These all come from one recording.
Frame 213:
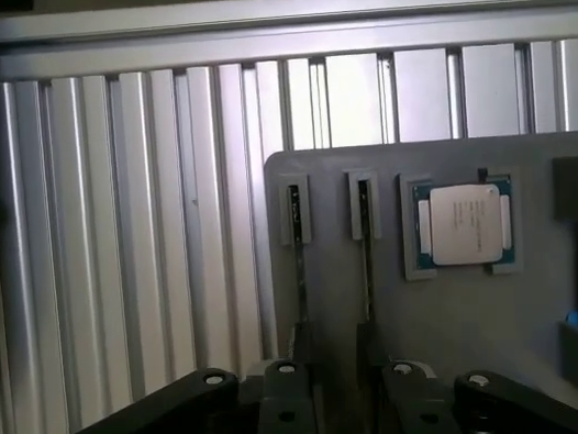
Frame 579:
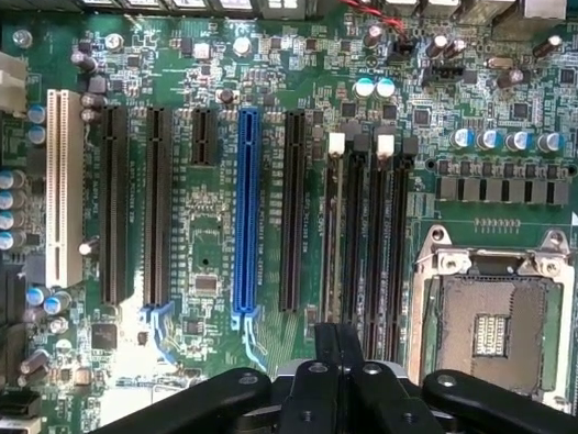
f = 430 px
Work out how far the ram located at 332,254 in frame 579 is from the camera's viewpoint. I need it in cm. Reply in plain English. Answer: Close to 20.0 cm.
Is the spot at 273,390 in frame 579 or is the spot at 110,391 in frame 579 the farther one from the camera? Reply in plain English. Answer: My answer is the spot at 110,391 in frame 579.
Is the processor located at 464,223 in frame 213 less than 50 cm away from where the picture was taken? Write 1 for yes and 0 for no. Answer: 1
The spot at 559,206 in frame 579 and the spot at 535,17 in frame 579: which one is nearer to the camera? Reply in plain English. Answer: the spot at 535,17 in frame 579
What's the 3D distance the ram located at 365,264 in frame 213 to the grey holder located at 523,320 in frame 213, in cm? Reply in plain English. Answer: The distance is about 9.7 cm.
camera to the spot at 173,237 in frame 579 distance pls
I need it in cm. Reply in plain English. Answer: The spot at 173,237 in frame 579 sits about 20.3 cm away.
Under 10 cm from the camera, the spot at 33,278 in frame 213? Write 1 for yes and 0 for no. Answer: 0
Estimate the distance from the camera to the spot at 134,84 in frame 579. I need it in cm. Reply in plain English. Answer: Approximately 19.7 cm.
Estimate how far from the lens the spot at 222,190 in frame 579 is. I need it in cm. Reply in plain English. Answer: Roughly 20.1 cm from the viewpoint.
